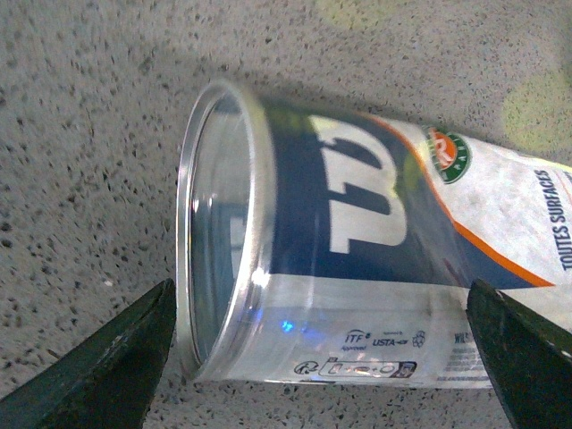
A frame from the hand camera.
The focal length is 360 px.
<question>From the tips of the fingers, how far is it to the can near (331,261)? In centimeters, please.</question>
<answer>2.3 cm</answer>
